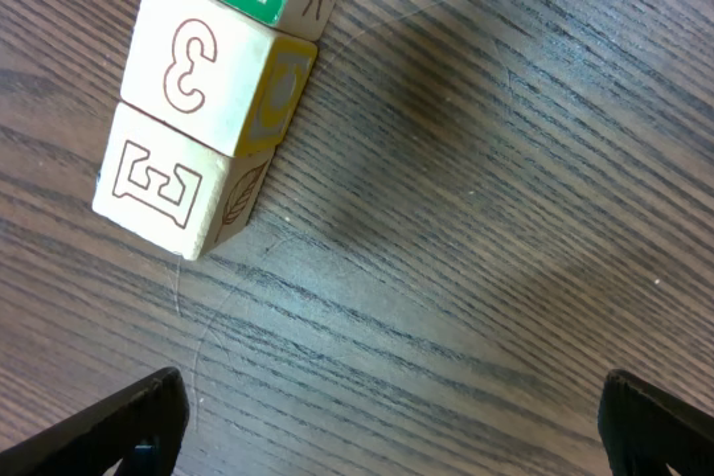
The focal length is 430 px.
[request] Moving forward 10mm along where it's aimed, does the hand stay short of the block at (x=177, y=192)? Format: JSON
[reply] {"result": true}
[request] In this wrist-cam shot, should you move up or down to point straight at the block at (x=177, y=192)? Format: JSON
[reply] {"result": "up"}
[request] How far should you strafe to line up with the block at (x=177, y=192), in millimetres? Format: JSON Positive means left.
[reply] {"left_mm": 51}
